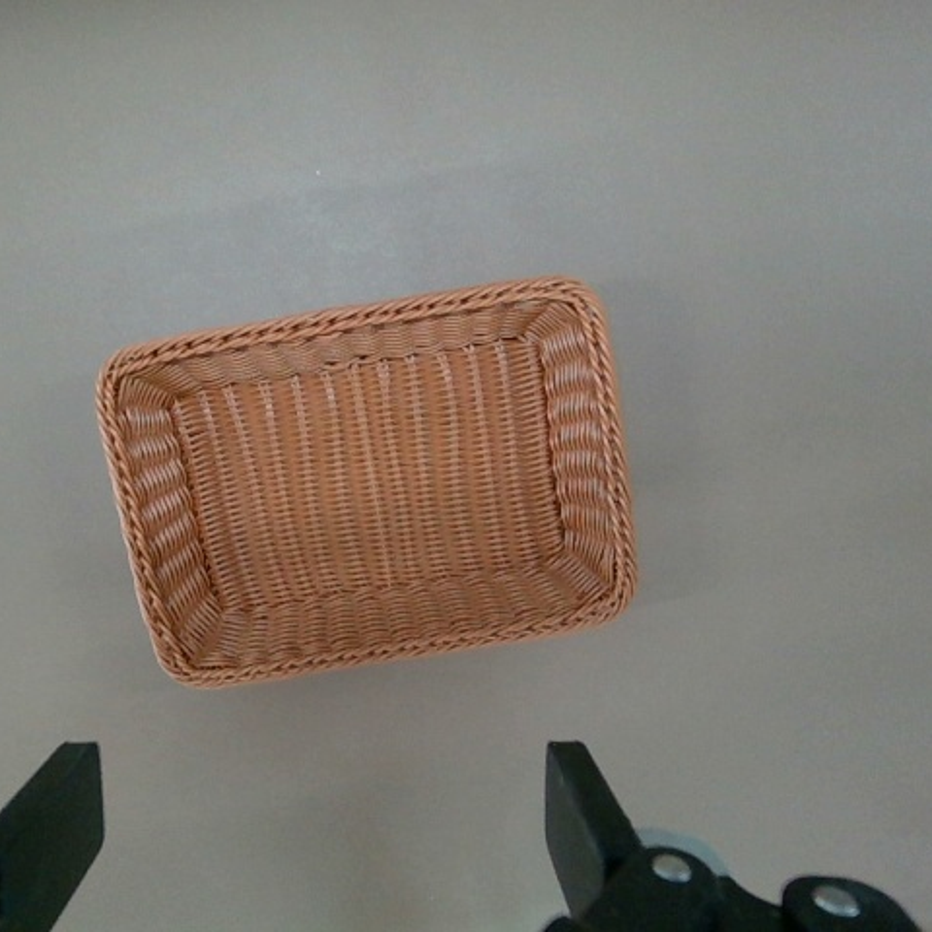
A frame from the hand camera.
the brown basket measured length ... 34.0 cm.
the brown basket width (real) ... 23.9 cm.
